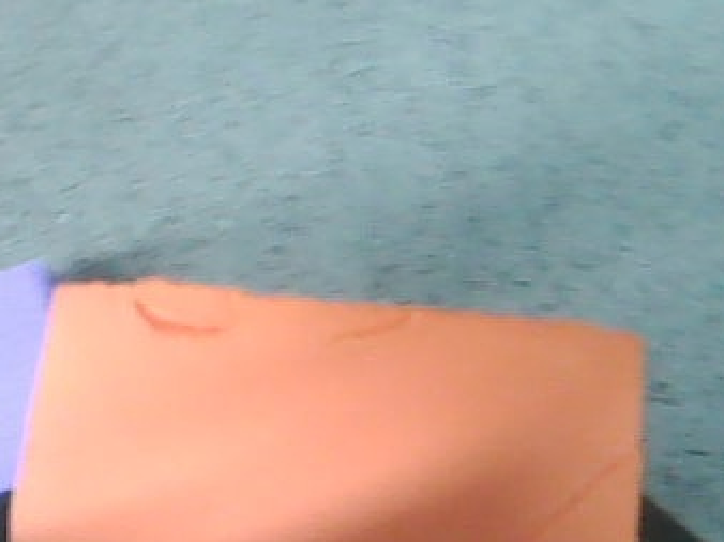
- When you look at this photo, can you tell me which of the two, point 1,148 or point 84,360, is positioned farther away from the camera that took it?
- point 1,148
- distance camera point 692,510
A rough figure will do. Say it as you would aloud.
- twenty-six centimetres
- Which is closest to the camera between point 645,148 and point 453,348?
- point 453,348
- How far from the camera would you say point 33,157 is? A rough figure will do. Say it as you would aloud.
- thirty-one centimetres
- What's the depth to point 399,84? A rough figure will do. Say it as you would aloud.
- thirty-one centimetres
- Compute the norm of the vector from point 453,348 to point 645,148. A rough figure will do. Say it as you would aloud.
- twenty-one centimetres
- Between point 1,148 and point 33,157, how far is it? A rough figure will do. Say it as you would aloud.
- one centimetre
